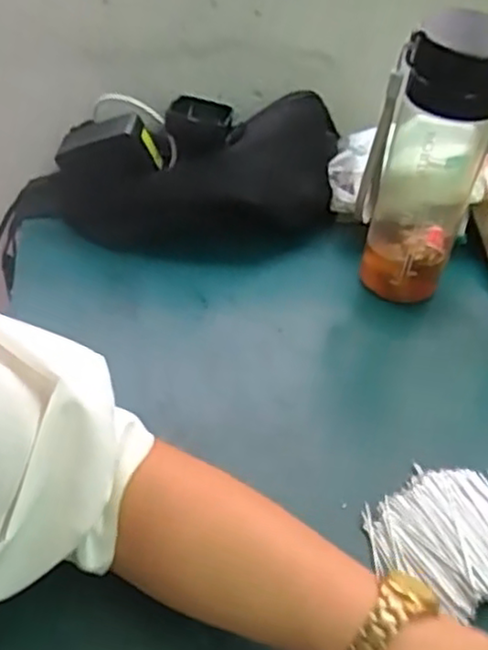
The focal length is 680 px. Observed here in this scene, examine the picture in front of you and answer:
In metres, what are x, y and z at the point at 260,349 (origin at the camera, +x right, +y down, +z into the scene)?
(0.014, 0.025, 0.565)

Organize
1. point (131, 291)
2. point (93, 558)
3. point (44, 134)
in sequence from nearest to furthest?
point (93, 558), point (131, 291), point (44, 134)

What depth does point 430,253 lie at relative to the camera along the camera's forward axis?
1.968 feet

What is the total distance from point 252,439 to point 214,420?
34 mm

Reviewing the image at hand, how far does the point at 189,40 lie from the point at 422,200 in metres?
0.259

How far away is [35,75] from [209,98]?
16.6cm

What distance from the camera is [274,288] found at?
0.629m

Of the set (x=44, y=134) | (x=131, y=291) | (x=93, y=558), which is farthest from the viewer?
(x=44, y=134)

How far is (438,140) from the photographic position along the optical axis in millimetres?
649

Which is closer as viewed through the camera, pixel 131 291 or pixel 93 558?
pixel 93 558

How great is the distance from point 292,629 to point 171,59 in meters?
0.564

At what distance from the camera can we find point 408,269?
59.7 centimetres

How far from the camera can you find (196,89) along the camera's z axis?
0.722 meters

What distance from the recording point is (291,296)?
620 millimetres

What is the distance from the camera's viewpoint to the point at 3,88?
0.724 m

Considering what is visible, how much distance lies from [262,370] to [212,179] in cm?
18.0

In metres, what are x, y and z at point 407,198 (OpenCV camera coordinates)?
(0.151, -0.108, 0.670)

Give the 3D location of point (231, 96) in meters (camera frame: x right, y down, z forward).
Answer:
(-0.012, -0.211, 0.729)

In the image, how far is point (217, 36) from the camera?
69.5 centimetres

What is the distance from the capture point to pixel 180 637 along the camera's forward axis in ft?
1.119

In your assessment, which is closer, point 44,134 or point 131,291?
point 131,291

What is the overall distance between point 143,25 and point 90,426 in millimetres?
499
